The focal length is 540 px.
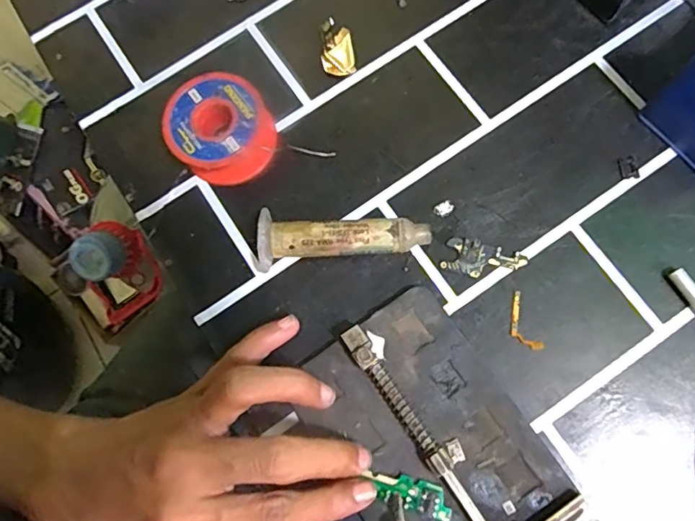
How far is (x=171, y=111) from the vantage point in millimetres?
292

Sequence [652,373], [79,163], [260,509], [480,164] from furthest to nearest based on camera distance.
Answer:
1. [79,163]
2. [480,164]
3. [652,373]
4. [260,509]

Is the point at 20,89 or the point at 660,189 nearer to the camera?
the point at 660,189

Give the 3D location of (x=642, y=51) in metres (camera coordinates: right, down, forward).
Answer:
(0.171, -0.121, 0.299)

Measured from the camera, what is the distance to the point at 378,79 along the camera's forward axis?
31.4 cm

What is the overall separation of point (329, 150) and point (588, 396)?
18.7cm

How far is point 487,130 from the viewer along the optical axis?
297 mm

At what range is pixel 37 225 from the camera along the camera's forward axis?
1047 millimetres

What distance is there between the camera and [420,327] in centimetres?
26.9

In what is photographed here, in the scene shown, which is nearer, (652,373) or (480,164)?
(652,373)

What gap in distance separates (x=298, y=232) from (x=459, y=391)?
0.112 meters

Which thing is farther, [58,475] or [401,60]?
[401,60]

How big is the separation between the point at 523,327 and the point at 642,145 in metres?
0.122

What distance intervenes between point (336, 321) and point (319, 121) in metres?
0.115

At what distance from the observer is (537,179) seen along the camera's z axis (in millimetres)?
287

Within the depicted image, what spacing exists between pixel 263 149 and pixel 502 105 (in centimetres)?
13.7

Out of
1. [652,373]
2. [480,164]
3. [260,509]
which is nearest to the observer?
[260,509]

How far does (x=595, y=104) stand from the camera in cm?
29.4

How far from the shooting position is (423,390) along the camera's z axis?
26.2cm

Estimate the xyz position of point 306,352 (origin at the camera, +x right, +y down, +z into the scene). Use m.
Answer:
(-0.021, 0.047, 0.279)

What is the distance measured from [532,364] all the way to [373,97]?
171mm

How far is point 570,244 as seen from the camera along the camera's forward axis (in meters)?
0.276

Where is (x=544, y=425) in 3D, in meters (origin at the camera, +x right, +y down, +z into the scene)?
(0.096, 0.080, 0.257)
